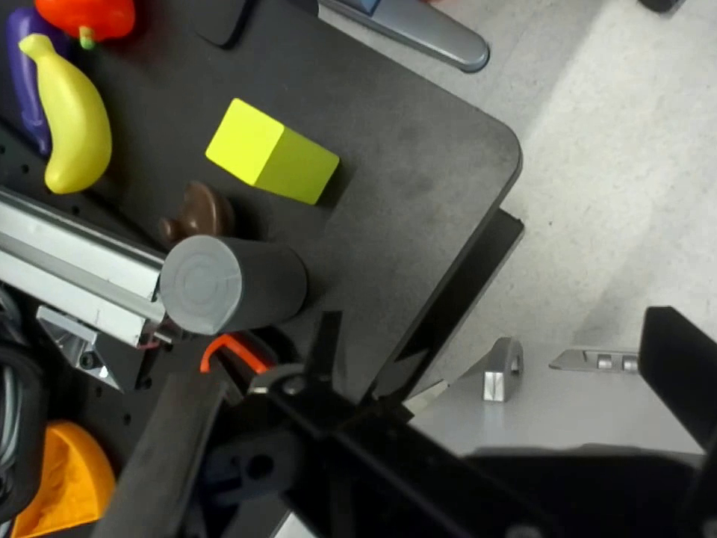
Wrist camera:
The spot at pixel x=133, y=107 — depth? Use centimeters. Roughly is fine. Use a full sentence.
In camera coordinates, the spot at pixel x=133, y=107 has a depth of 35 centimeters.
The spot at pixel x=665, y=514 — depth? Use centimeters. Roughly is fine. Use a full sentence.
In camera coordinates, the spot at pixel x=665, y=514 has a depth of 8 centimeters.
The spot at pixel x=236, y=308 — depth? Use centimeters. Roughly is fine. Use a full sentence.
In camera coordinates, the spot at pixel x=236, y=308 has a depth of 25 centimeters.
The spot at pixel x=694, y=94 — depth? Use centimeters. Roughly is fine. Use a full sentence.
In camera coordinates, the spot at pixel x=694, y=94 has a depth of 94 centimeters.
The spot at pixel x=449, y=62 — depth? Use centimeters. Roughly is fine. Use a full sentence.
In camera coordinates, the spot at pixel x=449, y=62 has a depth of 110 centimeters.
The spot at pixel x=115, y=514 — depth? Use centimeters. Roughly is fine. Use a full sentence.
In camera coordinates, the spot at pixel x=115, y=514 has a depth of 8 centimeters.
